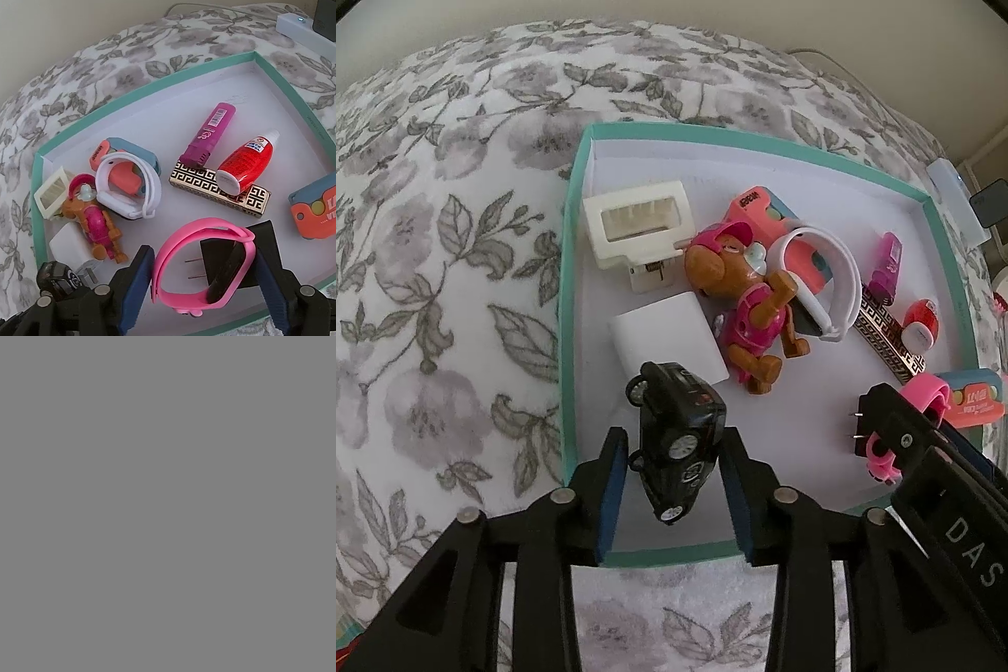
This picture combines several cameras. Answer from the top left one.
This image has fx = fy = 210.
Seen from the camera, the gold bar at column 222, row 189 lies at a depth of 14.6 cm.
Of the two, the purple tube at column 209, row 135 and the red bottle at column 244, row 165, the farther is the purple tube.
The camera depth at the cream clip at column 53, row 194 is 19.6 cm.
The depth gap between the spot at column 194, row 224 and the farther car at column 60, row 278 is 2.3 cm.
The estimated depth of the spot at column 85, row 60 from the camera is 36.0 cm.
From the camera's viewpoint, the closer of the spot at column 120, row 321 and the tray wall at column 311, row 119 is the spot at column 120, row 321.
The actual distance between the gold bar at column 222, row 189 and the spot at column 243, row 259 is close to 5.8 cm.
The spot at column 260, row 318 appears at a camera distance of 9.6 cm.
